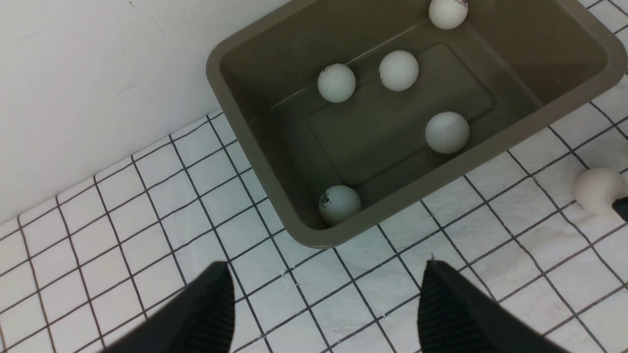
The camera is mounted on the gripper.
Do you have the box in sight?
Yes
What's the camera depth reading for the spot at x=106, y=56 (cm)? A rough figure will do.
38 cm
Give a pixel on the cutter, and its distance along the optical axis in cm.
This photo doesn't show any cutter.
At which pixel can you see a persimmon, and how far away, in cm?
I can't tell, because I don't see any persimmon.
